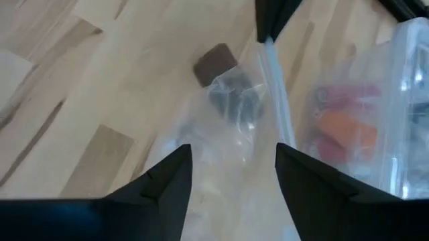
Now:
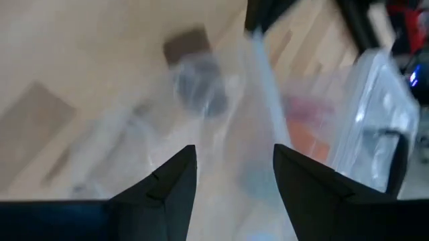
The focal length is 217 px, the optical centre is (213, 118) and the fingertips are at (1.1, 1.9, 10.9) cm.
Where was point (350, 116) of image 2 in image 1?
[394, 92]
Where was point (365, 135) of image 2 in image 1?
[417, 109]
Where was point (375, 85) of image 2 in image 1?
[418, 51]
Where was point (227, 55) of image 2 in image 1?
[251, 62]
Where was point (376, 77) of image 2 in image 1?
[417, 44]
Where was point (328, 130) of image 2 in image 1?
[373, 112]
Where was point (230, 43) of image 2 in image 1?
[251, 52]
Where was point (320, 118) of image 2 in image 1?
[361, 101]
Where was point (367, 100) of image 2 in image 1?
[412, 70]
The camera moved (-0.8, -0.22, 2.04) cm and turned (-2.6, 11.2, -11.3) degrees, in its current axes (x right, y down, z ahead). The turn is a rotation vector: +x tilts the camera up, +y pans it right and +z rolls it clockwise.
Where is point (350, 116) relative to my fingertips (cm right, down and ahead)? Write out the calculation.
Match in image 1: (394, 92)
Lens distortion: small
With the camera's turn undone = (394, 92) rotated by (2.6, -11.2, 11.3) degrees = (334, 114)
Parallax in x = 334 − 350 = -16 px
Pixels from centre = 334 − 213 = 121 px
Depth = (focal length × move right − pixels from centre × move ahead) ÷ parallax = (217 × (-0.8) − 121 × 2.04) ÷ (-16) = (-173.6 − 246.84) ÷ (-16) = -420.44 ÷ (-16) = 26.3 cm
Right of the camera ≈ 16.9 cm
Down from the camera ≈ -0.3 cm
From the fingertips = (right, down, depth) − fingertips = (16.9, -0.3, 26.3) − (1.1, 1.9, 10.9) = (15.8, -2.2, 15.4) cm
Would the fingertips close on that exact spot? no
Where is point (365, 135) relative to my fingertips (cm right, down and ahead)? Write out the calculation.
Match in image 1: (417, 109)
Lens distortion: small
With the camera's turn undone = (417, 109) rotated by (2.6, -11.2, 11.3) degrees = (348, 132)
Parallax in x = 348 − 365 = -17 px
Pixels from centre = 348 − 213 = 135 px
Depth = (focal length × move right − pixels from centre × move ahead) ÷ parallax = (217 × (-0.8) − 135 × 2.04) ÷ (-17) = (-173.6 − 275.4) ÷ (-17) = -449 ÷ (-17) = 26.4 cm
Right of the camera ≈ 18.8 cm
Down from the camera ≈ 2.0 cm
From the fingertips = (right, down, depth) − fingertips = (18.8, 2.0, 26.4) − (1.1, 1.9, 10.9) = (17.7, 0.1, 15.5) cm
Would the fingertips close on that exact spot? no
